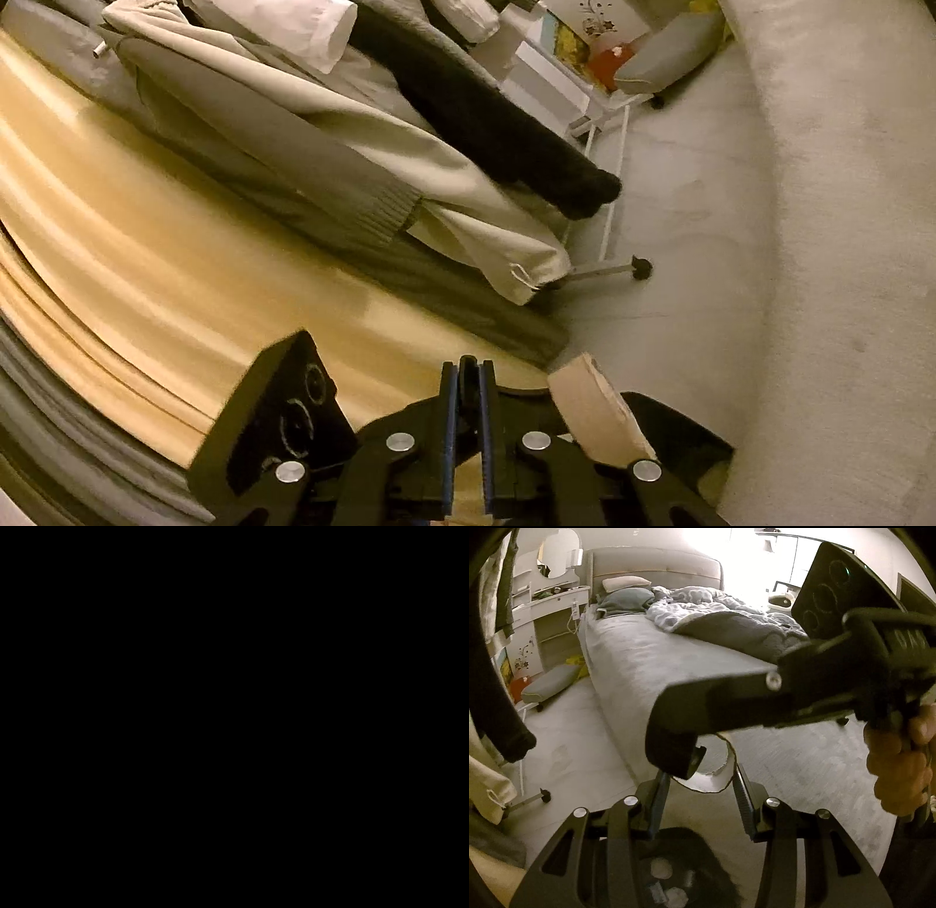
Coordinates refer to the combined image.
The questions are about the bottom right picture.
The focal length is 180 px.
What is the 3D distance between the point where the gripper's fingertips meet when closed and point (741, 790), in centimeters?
4.3

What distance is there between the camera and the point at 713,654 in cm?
42.0

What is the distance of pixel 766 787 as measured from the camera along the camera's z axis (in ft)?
0.580

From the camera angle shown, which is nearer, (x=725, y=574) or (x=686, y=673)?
(x=686, y=673)

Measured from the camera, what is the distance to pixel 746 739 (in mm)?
223

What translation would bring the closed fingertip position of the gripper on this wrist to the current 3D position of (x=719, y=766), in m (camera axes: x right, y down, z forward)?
(0.021, 0.018, 0.075)

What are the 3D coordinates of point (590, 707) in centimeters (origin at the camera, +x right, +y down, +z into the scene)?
(-60.2, -7.1, 84.7)

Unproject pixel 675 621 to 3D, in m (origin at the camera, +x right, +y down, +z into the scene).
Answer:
(-0.087, -0.333, 0.534)

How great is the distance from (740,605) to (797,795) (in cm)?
150.4

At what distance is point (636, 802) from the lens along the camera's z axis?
0.074 m

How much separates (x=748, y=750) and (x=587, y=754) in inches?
27.32

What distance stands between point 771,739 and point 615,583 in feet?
4.668

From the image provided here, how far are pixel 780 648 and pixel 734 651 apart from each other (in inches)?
5.04

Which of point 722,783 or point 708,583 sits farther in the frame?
point 708,583

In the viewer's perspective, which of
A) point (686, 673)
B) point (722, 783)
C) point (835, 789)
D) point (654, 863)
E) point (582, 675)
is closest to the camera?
point (722, 783)

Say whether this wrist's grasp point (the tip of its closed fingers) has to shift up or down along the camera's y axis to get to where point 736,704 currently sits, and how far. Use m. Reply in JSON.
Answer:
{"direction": "up", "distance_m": 0.040}

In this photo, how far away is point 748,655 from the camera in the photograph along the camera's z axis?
1.473 feet

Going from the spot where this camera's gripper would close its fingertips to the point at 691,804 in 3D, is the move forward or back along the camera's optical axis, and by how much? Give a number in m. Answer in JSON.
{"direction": "forward", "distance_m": 0.092}

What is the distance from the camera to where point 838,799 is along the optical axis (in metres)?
0.156

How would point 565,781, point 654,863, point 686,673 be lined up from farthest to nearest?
point 565,781, point 654,863, point 686,673

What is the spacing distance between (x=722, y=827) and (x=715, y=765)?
7.7cm

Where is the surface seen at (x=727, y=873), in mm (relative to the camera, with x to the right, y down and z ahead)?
(41, 238, 203)

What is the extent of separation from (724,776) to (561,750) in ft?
2.738

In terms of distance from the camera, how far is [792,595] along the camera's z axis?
1432 millimetres

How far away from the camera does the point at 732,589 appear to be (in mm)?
1866

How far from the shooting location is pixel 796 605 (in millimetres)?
115

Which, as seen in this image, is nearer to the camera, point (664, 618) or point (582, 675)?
point (664, 618)
